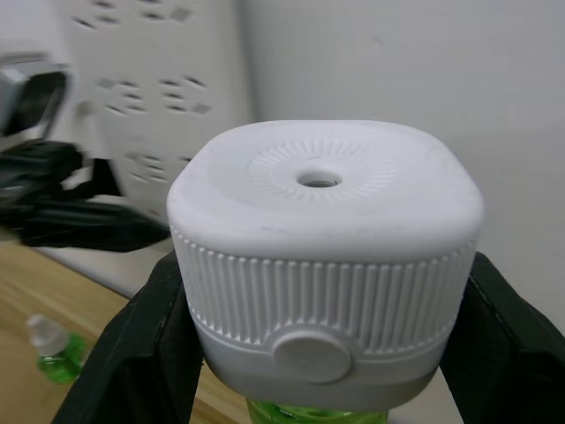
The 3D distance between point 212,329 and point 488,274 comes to 2.2 in.
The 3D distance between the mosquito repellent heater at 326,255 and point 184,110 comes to 5.4 in.
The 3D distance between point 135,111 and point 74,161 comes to 2.4 in.
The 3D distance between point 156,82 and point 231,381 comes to 5.6 in.
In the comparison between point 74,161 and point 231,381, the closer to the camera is point 231,381.
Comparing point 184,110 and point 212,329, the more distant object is point 184,110.
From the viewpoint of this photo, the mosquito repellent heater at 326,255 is 2.1 in away.
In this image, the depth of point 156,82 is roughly 6.4 in.
